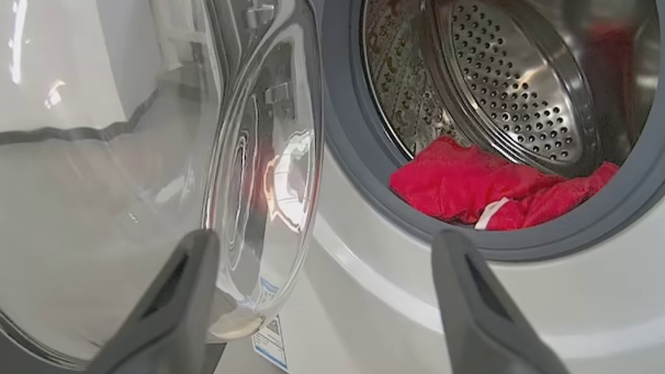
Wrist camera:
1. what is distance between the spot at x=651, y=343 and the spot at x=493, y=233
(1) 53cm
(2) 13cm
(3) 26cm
(2) 13cm
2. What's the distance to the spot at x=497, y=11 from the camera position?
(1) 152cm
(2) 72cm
(2) 72cm
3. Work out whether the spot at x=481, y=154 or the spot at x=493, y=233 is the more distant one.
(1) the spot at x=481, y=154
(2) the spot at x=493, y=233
(1) the spot at x=481, y=154
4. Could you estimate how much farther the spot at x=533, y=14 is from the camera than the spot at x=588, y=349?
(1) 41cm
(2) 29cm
(2) 29cm
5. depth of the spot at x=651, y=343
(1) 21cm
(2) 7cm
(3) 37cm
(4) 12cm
(3) 37cm
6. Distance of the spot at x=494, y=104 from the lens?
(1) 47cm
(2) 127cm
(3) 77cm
(3) 77cm
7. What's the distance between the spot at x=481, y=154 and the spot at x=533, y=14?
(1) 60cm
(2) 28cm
(2) 28cm
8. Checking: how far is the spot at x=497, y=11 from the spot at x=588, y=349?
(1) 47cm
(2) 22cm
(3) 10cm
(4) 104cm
(1) 47cm
